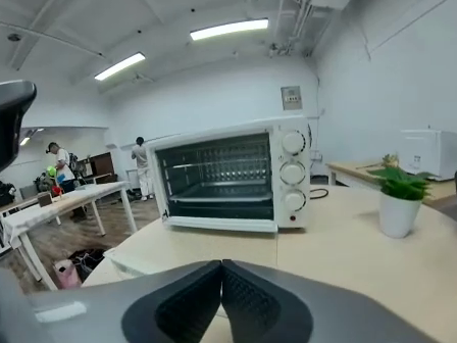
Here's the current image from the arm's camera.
Question: Does the oven measure less than 39 centimetres from side to side?
Answer: yep

Question: depth from camera for the oven
Answer in centimeters. Use a full sentence.
Answer: The distance between the lens and the oven is 63.1 centimetres.

